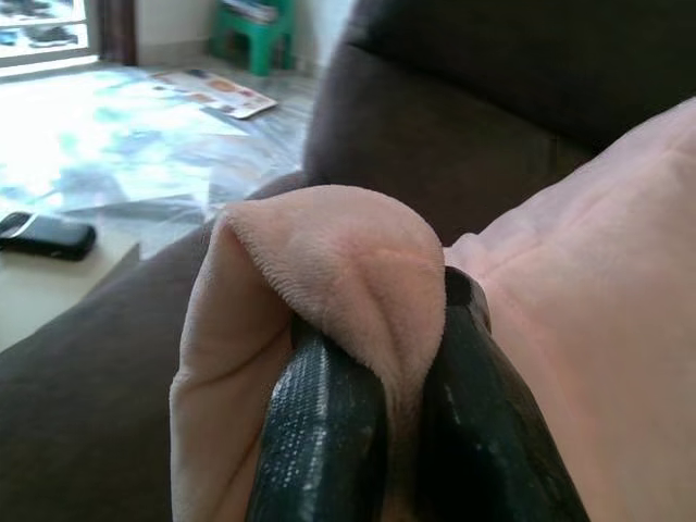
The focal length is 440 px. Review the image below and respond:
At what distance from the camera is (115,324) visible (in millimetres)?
309

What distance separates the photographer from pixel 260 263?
6.9 centimetres

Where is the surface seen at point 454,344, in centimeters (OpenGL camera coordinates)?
(1.4, -1.2, -6.1)

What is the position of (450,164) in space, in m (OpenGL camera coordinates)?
(0.104, 0.098, -0.468)

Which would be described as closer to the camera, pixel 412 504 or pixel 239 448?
pixel 412 504

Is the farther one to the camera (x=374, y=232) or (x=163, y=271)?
(x=163, y=271)

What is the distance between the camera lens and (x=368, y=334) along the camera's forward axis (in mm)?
58

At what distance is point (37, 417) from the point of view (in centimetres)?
24.2

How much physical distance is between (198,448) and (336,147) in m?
0.444

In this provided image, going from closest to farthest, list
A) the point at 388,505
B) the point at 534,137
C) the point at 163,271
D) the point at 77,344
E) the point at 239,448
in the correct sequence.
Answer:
1. the point at 388,505
2. the point at 239,448
3. the point at 77,344
4. the point at 163,271
5. the point at 534,137

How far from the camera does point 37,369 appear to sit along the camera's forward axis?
268 mm

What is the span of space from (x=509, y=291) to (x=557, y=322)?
1.3 centimetres

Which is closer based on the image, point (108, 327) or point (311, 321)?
point (311, 321)

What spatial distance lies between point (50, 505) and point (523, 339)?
0.800 ft

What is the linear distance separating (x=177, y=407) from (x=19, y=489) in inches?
7.36

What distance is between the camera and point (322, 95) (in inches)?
21.32

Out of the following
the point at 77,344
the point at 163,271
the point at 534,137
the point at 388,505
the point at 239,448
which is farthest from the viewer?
the point at 534,137

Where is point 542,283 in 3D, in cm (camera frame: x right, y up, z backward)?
(4.9, -0.7, -11.3)

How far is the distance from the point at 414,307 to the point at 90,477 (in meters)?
0.249

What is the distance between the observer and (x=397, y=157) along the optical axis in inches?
18.74

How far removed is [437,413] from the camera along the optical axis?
0.181 feet

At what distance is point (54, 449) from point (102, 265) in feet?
1.584

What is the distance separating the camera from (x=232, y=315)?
89 mm
